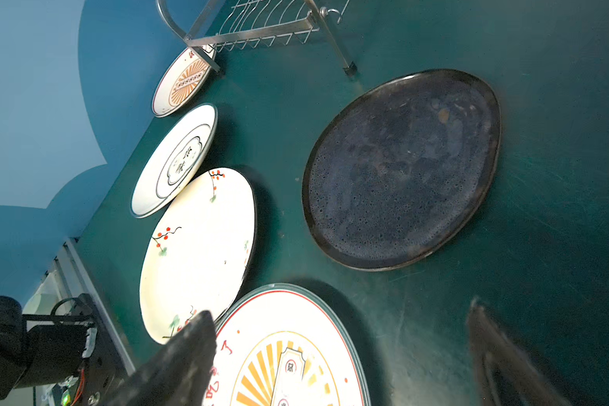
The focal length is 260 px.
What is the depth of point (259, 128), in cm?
39.1
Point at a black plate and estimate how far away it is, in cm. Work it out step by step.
Pixel: (398, 173)
Edges: (314, 238), (495, 96)
Apparent span = √((495 - 314)² + (238 - 96)²) = 230 px
Real span ≈ 19.6 cm
Depth = focal length · real span / apparent span = 260 · 19.6 / 230 = 22.2 cm
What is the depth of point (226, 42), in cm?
39.0
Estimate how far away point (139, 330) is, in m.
0.342
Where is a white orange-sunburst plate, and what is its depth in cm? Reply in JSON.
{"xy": [185, 75], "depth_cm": 60.0}
